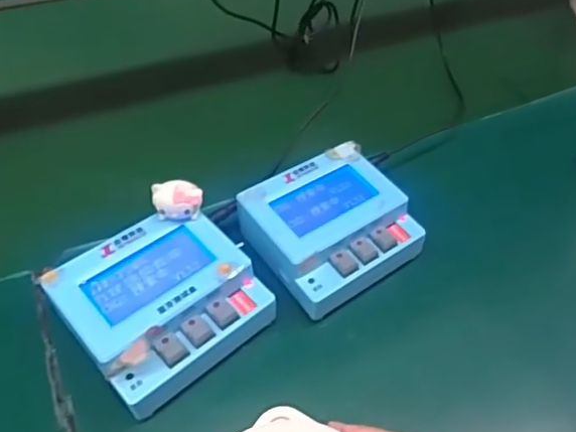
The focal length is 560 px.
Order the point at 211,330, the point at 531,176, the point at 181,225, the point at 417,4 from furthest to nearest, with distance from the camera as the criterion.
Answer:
the point at 417,4 > the point at 531,176 > the point at 181,225 > the point at 211,330

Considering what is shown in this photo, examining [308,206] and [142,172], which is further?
[142,172]

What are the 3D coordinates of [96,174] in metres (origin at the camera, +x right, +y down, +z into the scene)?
(-0.172, -0.039, 0.554)

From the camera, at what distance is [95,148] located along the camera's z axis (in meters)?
0.565

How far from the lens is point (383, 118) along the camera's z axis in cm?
57.1

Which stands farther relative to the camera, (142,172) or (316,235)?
(142,172)

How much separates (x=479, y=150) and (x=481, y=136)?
0.014m

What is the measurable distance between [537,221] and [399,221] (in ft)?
0.493

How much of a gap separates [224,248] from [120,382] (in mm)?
96

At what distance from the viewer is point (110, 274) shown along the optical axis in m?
0.373

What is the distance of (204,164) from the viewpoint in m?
0.572

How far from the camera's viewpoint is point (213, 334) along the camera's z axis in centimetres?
35.6

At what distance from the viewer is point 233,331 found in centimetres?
36.0

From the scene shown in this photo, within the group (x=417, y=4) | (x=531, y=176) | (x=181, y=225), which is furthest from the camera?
(x=417, y=4)

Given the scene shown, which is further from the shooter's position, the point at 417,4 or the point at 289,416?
the point at 417,4

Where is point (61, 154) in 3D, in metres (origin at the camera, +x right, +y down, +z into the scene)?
(-0.200, -0.057, 0.552)

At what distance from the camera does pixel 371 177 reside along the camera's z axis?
0.416 m

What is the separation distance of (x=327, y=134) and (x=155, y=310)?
0.961ft

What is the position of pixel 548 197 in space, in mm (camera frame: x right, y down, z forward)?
(233, -16, 471)

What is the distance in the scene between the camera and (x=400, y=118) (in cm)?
56.5

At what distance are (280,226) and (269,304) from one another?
5.2 centimetres

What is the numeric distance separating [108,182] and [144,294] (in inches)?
8.68

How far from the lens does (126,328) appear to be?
0.344 m
